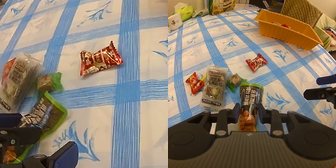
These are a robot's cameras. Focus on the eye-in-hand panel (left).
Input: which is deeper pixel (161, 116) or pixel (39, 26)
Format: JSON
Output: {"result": "pixel (39, 26)"}
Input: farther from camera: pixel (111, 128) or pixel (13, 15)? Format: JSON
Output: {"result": "pixel (13, 15)"}
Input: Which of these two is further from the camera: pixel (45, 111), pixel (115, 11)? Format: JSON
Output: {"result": "pixel (115, 11)"}
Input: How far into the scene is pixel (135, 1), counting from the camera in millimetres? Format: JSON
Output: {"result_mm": 333}
